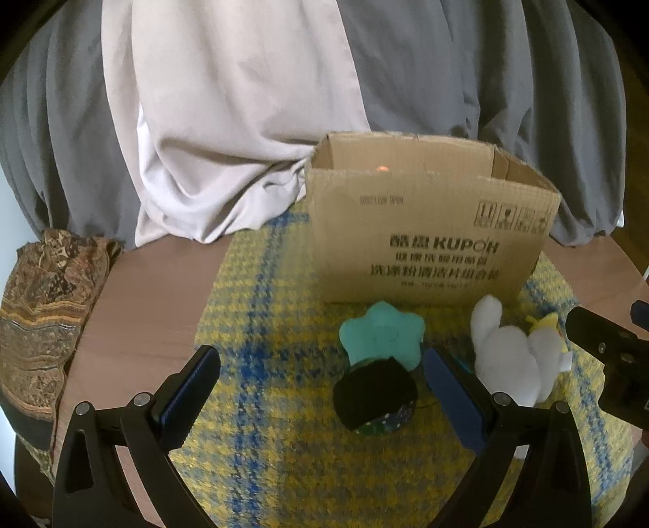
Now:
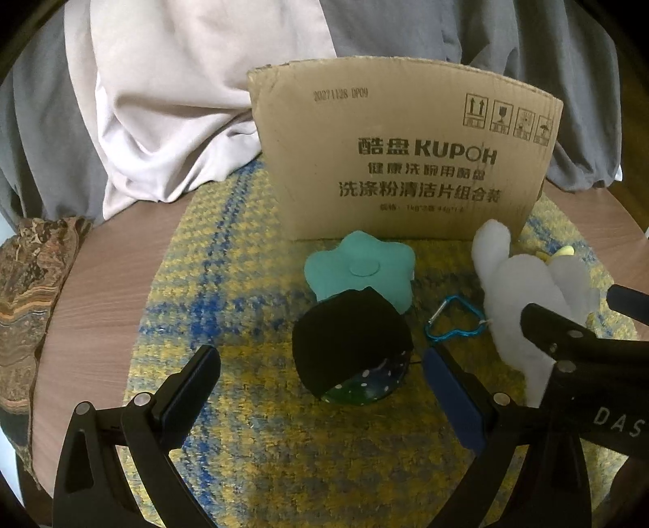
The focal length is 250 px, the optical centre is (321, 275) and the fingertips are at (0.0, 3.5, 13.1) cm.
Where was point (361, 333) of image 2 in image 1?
[385, 389]
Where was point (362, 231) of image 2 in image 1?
[386, 301]
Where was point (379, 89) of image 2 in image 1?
[411, 198]
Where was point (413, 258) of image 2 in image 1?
[423, 326]
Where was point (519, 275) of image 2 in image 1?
[504, 344]
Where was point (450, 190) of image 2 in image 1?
[457, 272]
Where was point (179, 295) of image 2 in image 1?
[227, 340]
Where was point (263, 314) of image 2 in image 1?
[303, 364]
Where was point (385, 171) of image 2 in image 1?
[408, 259]
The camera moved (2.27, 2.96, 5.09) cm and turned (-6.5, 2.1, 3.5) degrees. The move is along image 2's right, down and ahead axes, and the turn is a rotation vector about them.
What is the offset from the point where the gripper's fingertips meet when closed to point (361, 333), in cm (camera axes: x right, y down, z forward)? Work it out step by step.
In image 1: (385, 389)
Lens distortion: too large to triangulate
Depth ≈ 10.4 cm
Right of the camera = (x − centre x) × depth / focal length = (361 − 321) × 10.4 / 250 = 1.7 cm
Down from the camera = (y − centre y) × depth / focal length = (333 − 275) × 10.4 / 250 = 2.4 cm
From the fingertips = (right, down, depth) − fingertips = (1.7, 2.4, 10.4) − (0.0, 3.5, 13.1) = (1.7, -1.1, -2.7) cm
Would the fingertips close on that exact spot? maybe
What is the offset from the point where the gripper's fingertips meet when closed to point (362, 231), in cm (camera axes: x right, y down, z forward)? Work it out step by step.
In image 1: (386, 301)
Lens distortion: small
With the camera's turn undone = (386, 301) rotated by (6.5, -2.1, -3.5) degrees = (377, 269)
Parallax in y = 269 − 231 = 38 px
Pixels from centre = 269 − 275 = -6 px
Depth = (focal length × move down − pixels from centre × move ahead) / parallax = (250 × 2.96 − (-6) × 5.09) / 38 = (740 − (-30.54)) / 38 = 770.54 / 38 = 20.3 cm
Right of the camera = (x − centre x) × depth / focal length = (362 − 321) × 20.3 / 250 = 3.3 cm
Down from the camera = (y − centre y) × depth / focal length = (231 − 275) × 20.3 / 250 = -3.6 cm
From the fingertips = (right, down, depth) − fingertips = (3.3, -3.6, 20.3) − (0.0, 3.5, 13.1) = (3.3, -7.1, 7.2) cm
Would the fingertips close on that exact spot? no
